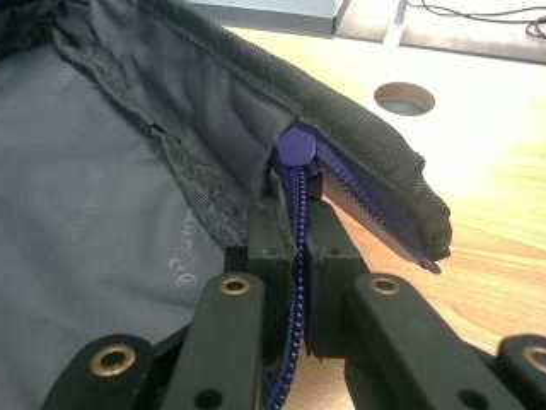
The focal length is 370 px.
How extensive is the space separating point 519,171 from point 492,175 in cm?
1.9

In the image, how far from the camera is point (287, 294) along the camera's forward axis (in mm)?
75

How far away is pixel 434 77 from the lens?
331 mm

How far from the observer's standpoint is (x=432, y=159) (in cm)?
26.7

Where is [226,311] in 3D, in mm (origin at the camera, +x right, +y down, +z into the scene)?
(-8, 17, 60)

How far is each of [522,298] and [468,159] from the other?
0.342ft

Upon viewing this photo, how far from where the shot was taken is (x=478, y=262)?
21.4 cm

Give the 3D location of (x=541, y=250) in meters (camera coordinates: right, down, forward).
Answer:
(0.154, 0.026, 0.219)

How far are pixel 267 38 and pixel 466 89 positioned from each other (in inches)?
7.83

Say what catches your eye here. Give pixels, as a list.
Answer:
- blue slider (292, 151)
- zipper tape (297, 226)

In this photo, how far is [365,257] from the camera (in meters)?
0.212

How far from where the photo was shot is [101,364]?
0.163ft

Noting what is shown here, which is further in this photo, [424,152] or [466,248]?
[424,152]

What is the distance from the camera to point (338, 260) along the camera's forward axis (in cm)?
7.3

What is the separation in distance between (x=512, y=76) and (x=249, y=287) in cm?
36.0

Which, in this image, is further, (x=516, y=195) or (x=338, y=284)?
(x=516, y=195)

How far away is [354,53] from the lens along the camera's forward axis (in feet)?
1.181

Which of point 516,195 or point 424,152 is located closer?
point 516,195
